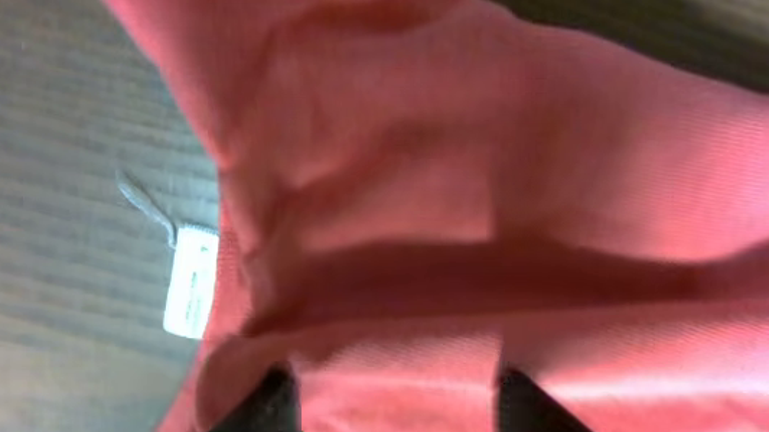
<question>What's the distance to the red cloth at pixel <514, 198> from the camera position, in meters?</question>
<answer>0.102</answer>
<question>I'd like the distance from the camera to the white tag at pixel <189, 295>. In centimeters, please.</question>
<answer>12.1</answer>
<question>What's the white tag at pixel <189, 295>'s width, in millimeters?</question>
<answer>11</answer>
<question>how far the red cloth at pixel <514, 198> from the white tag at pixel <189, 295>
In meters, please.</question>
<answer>0.085</answer>
